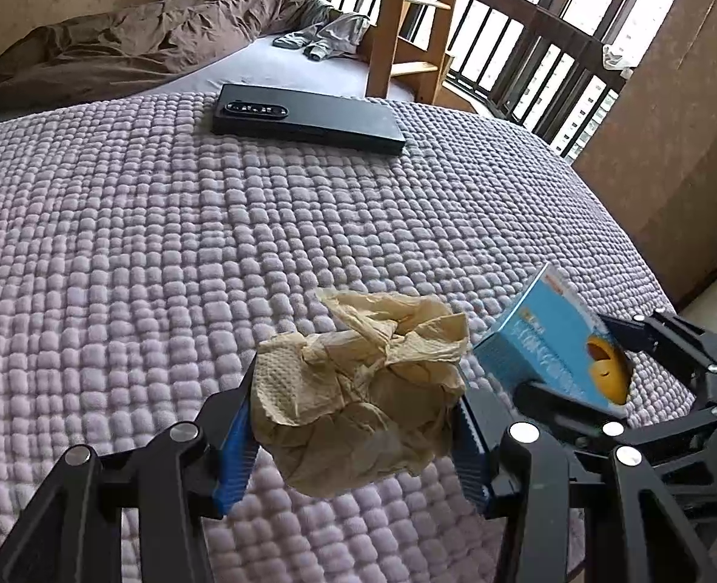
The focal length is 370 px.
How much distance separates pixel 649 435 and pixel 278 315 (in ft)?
0.553

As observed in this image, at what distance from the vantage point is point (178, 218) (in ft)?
0.638

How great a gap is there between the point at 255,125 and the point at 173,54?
120.6 cm

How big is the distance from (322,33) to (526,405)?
1.749 m

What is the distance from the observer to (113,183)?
0.195m

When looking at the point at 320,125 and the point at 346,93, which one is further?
the point at 346,93

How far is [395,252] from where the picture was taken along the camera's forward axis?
229mm

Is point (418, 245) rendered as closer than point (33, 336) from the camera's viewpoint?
No

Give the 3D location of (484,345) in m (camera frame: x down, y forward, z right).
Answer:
(0.023, 0.151, 0.053)

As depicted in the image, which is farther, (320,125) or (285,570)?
(320,125)

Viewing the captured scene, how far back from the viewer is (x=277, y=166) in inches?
9.69

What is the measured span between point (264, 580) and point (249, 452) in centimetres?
7.4

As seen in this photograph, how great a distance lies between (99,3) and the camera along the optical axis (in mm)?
1145

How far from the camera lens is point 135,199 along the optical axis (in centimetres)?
19.3

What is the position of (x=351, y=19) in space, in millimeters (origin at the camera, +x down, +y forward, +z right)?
(-1212, 1366, -21)

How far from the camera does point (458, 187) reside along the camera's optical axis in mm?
299

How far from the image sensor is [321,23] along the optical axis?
142.9cm
